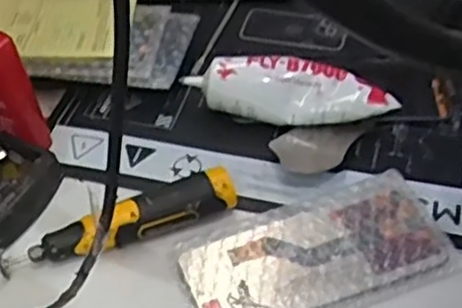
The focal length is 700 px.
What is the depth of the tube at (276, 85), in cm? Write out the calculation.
Edges: (183, 84), (376, 85)
True size ≈ 14.6 cm
Apparent size = √((376 - 183)² + (85 - 84)²) = 193 px
Distance = focal length × true size / apparent size = 700 × 14.6 / 193 = 53.0 cm
